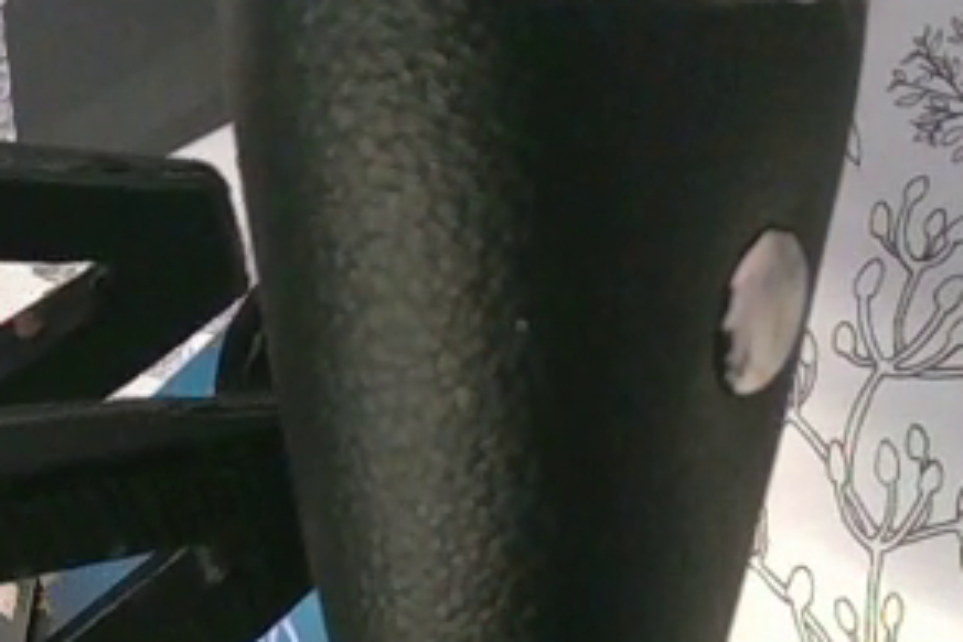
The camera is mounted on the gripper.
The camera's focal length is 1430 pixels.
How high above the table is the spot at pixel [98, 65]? approx. 0.0in
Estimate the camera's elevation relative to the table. approx. 6.7in
